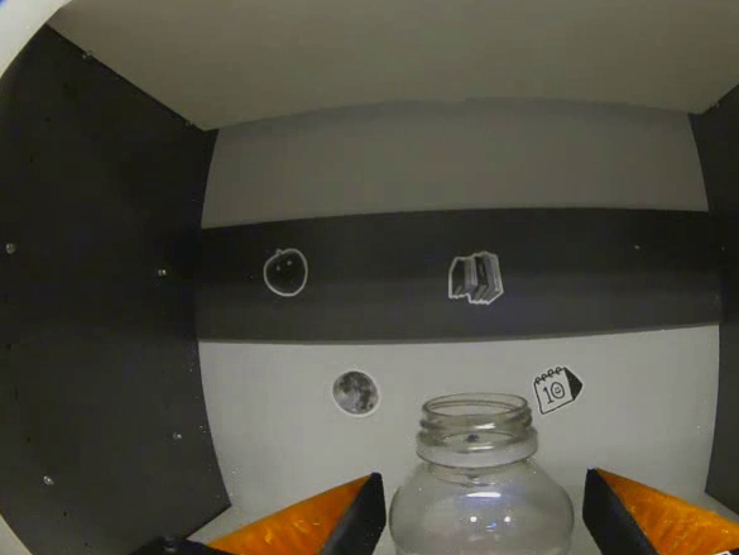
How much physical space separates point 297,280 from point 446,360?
5.57 inches

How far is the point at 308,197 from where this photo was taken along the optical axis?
341mm

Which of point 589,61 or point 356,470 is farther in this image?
point 356,470

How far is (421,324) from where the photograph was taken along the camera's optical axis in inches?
12.31

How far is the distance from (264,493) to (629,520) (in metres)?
0.347

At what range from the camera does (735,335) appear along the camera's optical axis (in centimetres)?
22.9

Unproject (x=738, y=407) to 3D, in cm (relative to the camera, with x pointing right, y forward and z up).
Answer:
(29.1, 21.4, -12.2)

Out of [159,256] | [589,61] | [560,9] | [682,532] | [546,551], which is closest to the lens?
[682,532]

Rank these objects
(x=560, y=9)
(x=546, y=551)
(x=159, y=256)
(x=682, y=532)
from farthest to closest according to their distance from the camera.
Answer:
(x=159, y=256)
(x=560, y=9)
(x=546, y=551)
(x=682, y=532)

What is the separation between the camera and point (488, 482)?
11.2 cm

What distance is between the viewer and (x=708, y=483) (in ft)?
0.779

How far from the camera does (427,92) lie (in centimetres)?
30.9

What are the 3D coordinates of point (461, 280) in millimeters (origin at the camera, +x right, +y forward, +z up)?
(70, 309, -2)

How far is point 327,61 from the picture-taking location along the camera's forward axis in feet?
0.870

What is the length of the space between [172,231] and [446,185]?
239mm

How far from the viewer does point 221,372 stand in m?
0.347

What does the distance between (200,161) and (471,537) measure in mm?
388

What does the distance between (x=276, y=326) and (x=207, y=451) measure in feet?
0.521

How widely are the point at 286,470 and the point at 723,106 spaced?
1.759 ft

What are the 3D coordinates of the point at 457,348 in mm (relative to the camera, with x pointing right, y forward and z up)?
(67, 305, -62)

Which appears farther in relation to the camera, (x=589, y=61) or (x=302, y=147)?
(x=302, y=147)

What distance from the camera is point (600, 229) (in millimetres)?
289

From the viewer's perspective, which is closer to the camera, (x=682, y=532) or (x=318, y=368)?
(x=682, y=532)
